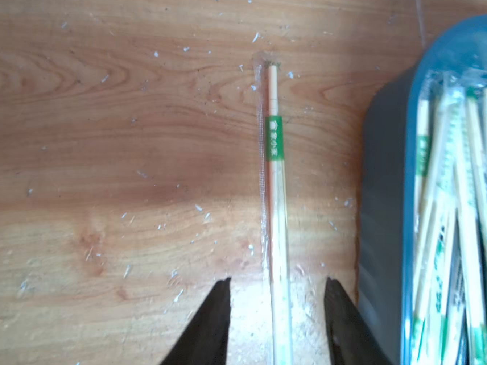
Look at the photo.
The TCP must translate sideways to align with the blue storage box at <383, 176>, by 6.1 cm right.
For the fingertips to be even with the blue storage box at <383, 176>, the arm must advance 5.2 cm.
